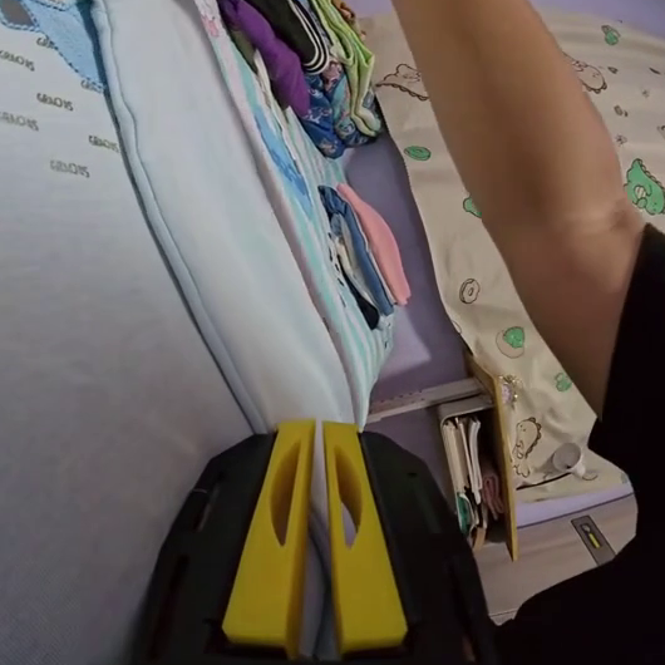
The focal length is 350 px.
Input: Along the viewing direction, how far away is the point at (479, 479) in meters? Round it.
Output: 1.1 m
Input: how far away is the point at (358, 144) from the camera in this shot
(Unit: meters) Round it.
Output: 1.4 m
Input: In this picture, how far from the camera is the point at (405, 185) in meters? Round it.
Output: 1.4 m
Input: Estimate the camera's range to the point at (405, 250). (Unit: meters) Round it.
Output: 1.4 m
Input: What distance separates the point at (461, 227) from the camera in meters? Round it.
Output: 1.3 m
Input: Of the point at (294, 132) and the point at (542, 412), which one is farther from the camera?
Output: the point at (542, 412)
